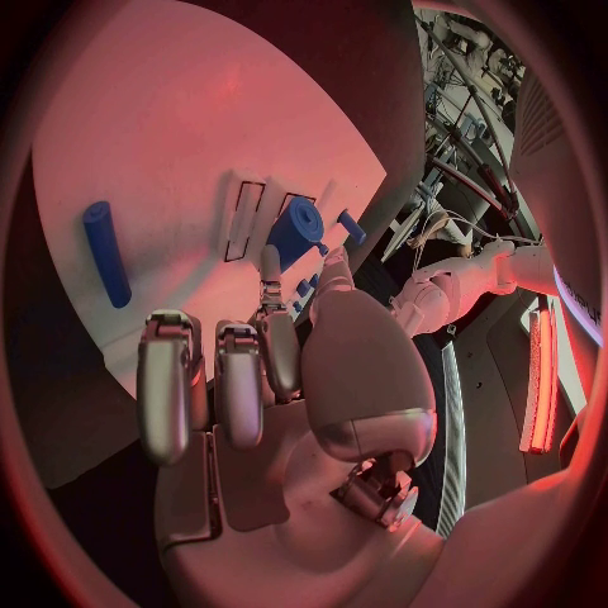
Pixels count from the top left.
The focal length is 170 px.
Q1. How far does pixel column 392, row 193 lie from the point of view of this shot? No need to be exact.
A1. 35cm

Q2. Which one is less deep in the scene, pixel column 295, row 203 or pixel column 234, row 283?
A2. pixel column 295, row 203

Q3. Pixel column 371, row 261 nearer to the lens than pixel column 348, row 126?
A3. no

